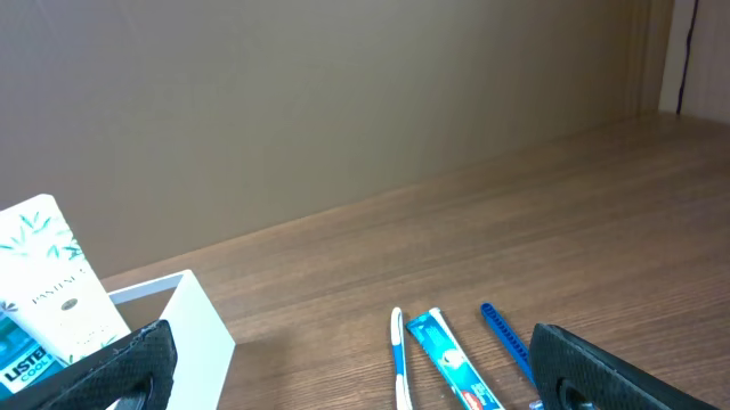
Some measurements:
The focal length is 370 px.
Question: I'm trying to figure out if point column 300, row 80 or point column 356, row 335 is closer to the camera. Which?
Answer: point column 356, row 335

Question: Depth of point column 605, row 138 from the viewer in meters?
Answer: 0.569 metres

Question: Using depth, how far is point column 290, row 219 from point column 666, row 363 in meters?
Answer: 0.515 metres

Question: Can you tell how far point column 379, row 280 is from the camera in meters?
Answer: 0.416 metres

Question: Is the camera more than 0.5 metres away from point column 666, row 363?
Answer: no

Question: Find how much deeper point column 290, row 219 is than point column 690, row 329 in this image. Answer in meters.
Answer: 0.374 metres

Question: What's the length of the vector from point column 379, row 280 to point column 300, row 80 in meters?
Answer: 0.317 metres

